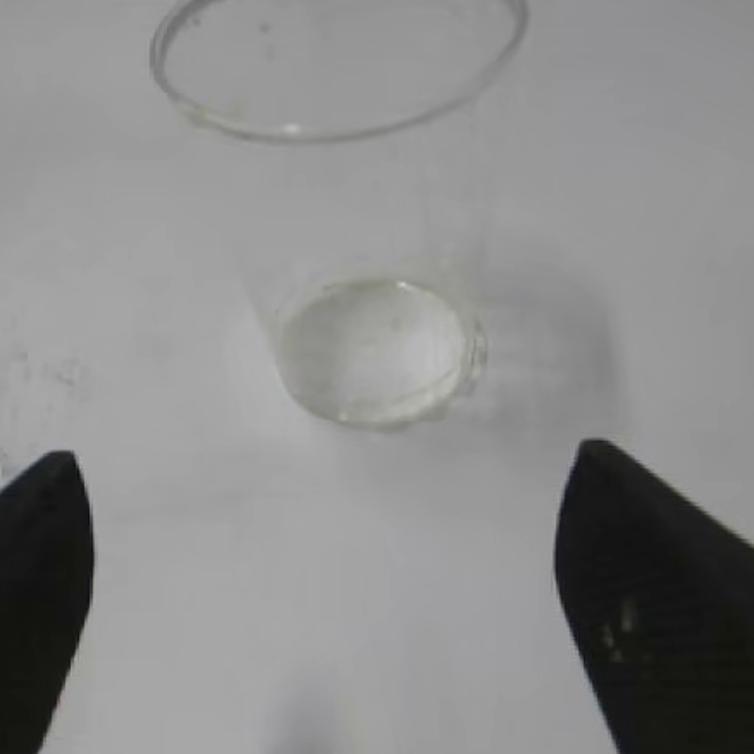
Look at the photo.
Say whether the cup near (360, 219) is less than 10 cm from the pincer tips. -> Yes.
